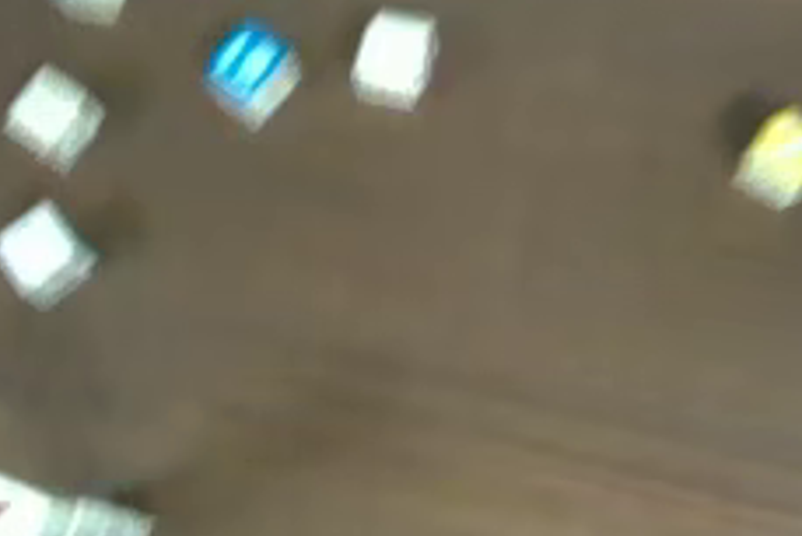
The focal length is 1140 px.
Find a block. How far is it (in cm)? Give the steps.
Pixel: (393, 57)
Endpoints: (384, 102), (407, 10)
Apparent size = sqrt((407 - 384)^2 + (102 - 10)^2) = 95 px
Real size ≈ 4.9 cm
Depth = focal length * real size / apparent size = 1140 * 4.9 / 95 = 58.8 cm
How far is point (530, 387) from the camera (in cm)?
54.2
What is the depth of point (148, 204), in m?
0.586
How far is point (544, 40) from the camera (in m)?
0.605
